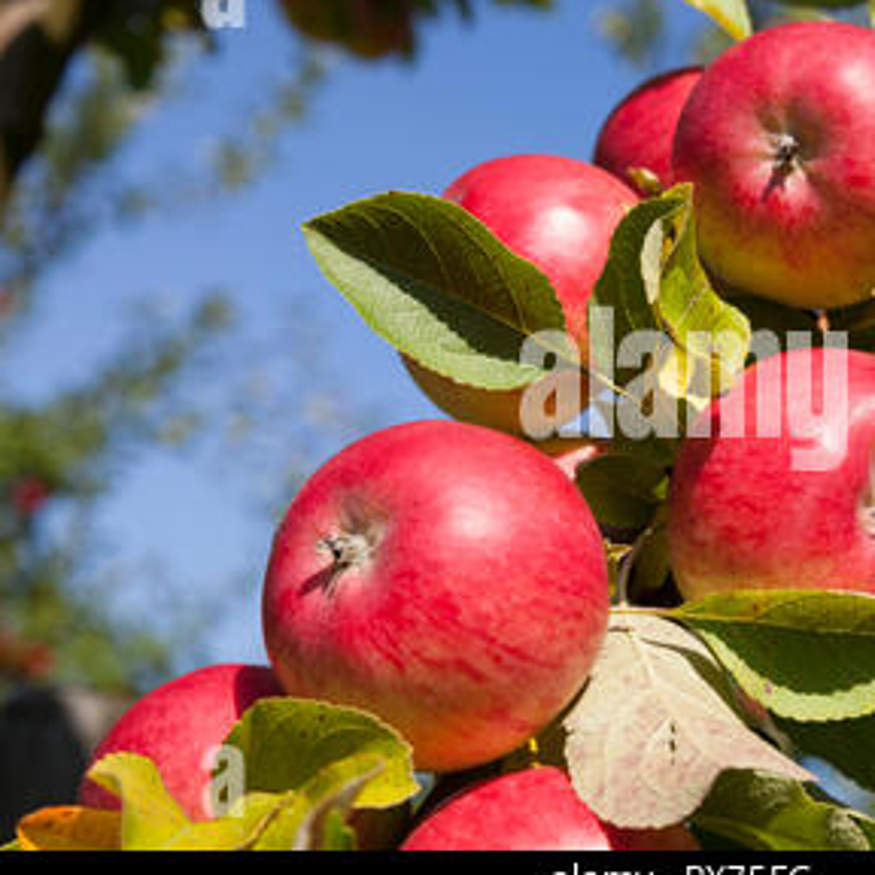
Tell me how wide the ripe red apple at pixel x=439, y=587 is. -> 7.1 cm
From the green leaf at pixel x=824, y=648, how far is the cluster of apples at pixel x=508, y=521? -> 7.3 cm
